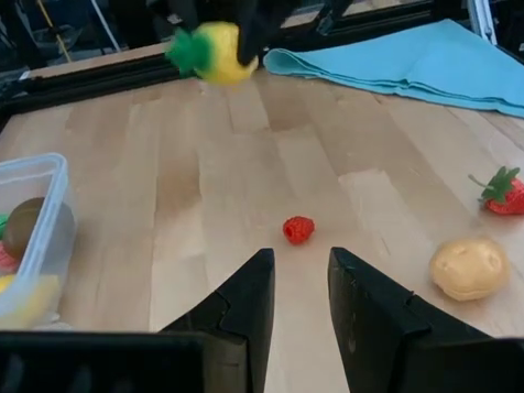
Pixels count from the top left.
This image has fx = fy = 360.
Query: If the gripper drifted off the strawberry at <505, 193> and ended up over the raspberry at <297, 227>, which way did it drift, left or right?
Result: Left
Query: In a pixel editor, which arrow, left or right, would you hold to drag a marker placed on the strawberry at <505, 193> over to the raspberry?
Result: Left
